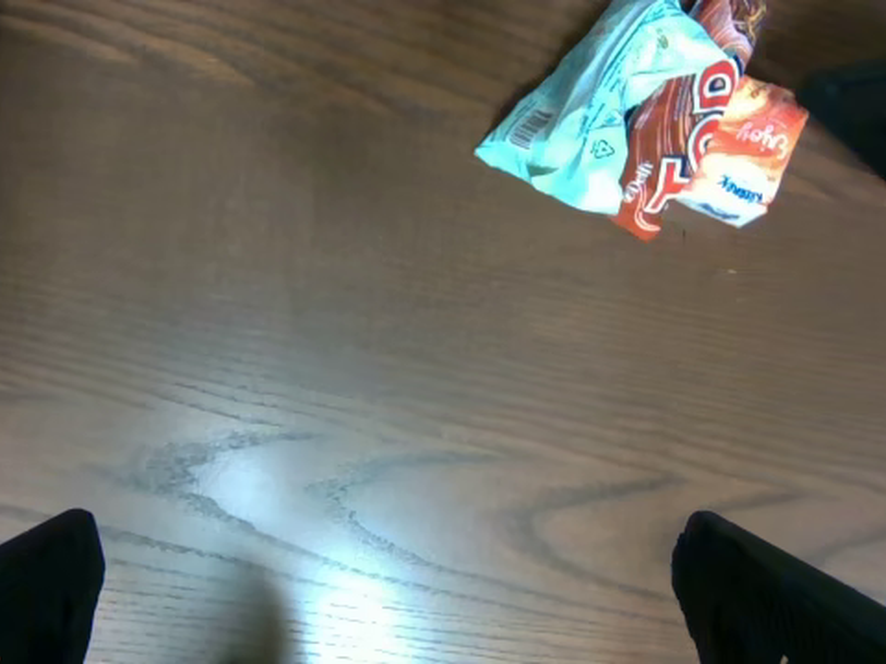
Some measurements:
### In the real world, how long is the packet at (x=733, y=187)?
7.2 centimetres

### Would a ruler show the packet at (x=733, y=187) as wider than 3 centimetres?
Yes

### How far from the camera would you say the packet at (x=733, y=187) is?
31.4 centimetres

